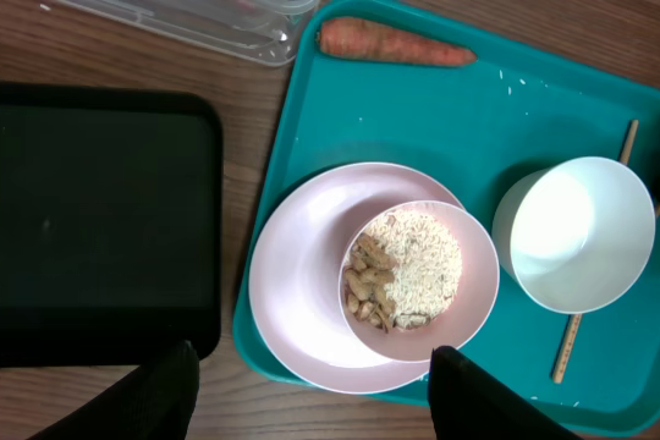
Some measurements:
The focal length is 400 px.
**Question:** Looking at this photo, what's the depth of the thin wooden chopstick at pixel (565, 352) in cm?
**Answer:** 35.8

**Question:** whats the distance gripper tips -> the black tray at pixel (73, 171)
Answer in cm.
**Answer:** 26.9

**Question:** Would a 10cm advance of the TCP along its approach vector fall short of the round white cup at pixel (573, 231)? Return a boolean.
**Answer:** true

**Question:** How far is it, along the gripper's heading, from the fingertips to the plate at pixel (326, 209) in cm?
**Answer:** 20.6

**Question:** Would lining up on the round white cup at pixel (573, 231) mean heading right? Return a boolean.
**Answer:** true

**Question:** Is the thin wooden chopstick at pixel (565, 352) located on the left relative to the gripper in this image? Return a boolean.
**Answer:** false

